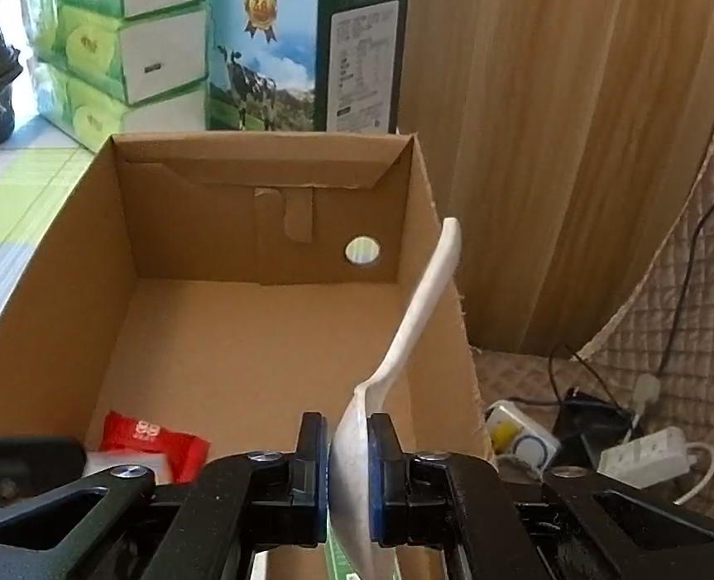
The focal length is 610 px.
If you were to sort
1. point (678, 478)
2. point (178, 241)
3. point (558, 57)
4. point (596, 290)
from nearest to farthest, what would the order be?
point (178, 241)
point (678, 478)
point (558, 57)
point (596, 290)

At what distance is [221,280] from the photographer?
477 millimetres

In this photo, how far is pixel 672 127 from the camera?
2.486ft

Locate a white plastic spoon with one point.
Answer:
[412, 337]

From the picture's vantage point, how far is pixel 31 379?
0.937 feet

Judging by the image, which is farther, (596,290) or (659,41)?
(596,290)

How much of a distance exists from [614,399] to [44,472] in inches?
30.15

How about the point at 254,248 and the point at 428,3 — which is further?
the point at 428,3

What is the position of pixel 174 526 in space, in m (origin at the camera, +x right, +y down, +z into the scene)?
(-0.023, 0.030, 0.073)

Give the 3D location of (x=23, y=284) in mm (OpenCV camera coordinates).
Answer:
(-167, -2, 279)

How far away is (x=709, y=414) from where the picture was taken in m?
0.635

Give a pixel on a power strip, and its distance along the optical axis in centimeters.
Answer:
(652, 448), 64.1 centimeters

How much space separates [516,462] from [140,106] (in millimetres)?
578

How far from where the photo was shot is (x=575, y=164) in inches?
31.22

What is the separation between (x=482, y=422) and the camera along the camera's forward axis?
0.745ft

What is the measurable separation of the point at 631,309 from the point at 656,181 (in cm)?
18.9

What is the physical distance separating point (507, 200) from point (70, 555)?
2.682 feet

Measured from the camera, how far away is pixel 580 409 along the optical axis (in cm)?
77.8

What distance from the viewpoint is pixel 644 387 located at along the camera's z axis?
2.478 ft
